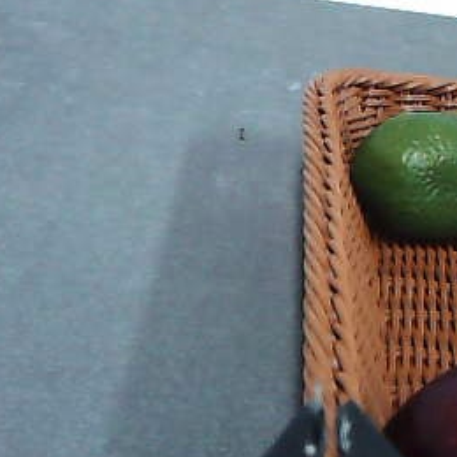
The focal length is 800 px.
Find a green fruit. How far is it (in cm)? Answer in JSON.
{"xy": [433, 174], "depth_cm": 34.3}
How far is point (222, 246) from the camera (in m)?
0.368
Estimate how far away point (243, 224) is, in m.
0.387
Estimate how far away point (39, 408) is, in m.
0.273
